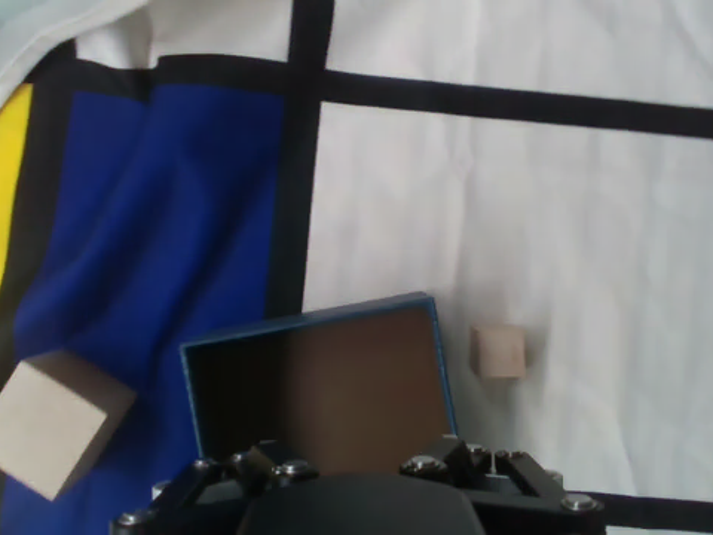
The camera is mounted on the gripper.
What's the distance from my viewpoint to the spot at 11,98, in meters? 0.432 meters.
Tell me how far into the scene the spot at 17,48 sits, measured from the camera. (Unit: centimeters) About 41.6 centimeters.
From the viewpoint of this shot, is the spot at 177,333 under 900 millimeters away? yes
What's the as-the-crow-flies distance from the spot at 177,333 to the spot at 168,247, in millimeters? That's roughly 57 millimeters.
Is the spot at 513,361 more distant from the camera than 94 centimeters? no
